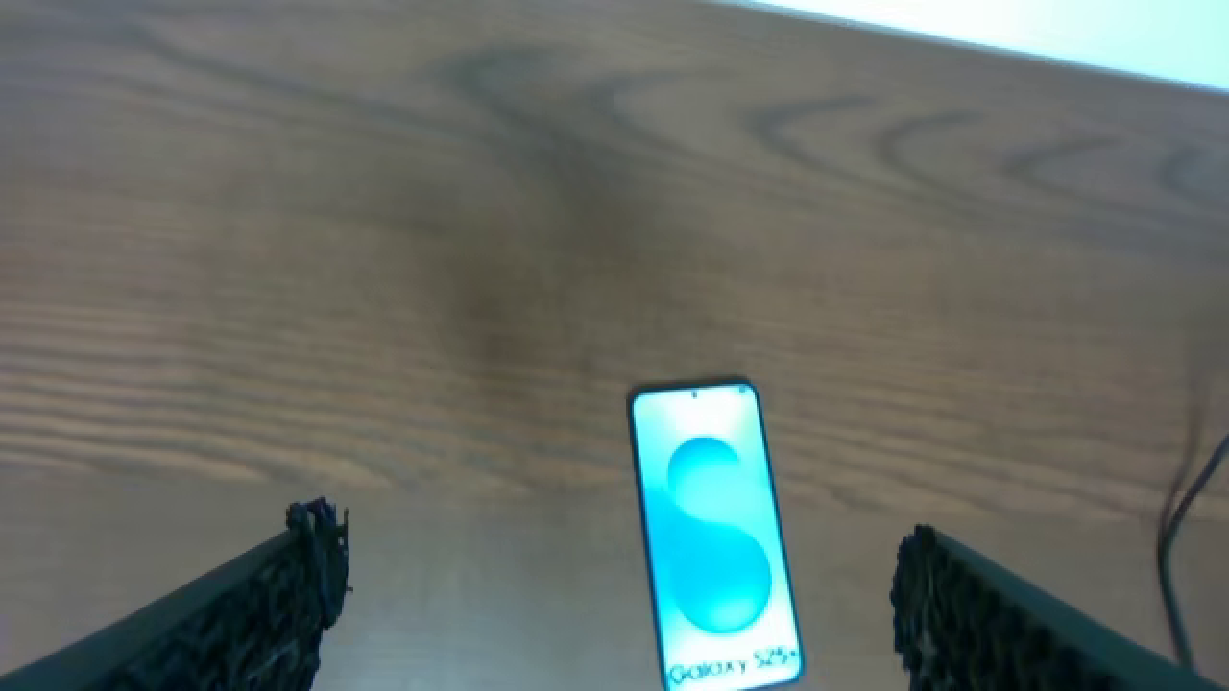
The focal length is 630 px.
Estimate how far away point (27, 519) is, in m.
0.29
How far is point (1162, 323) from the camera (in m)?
0.44
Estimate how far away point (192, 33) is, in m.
0.37
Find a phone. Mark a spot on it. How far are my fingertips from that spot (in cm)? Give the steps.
Where the fingertips would meet: at (613, 567), depth ≈ 9.5 cm
Phone: at (711, 517), depth ≈ 33.4 cm
Ahead = object depth - fingertip depth = 33.4 - 9.5 = 23.9 cm
Right of the fingertips ≈ 5.0 cm
Down from the fingertips ≈ 5.8 cm
Total distance = √(ahead² + right² + down²) = √(23.9² + 5.0² + 5.8²) = 25.1 cm
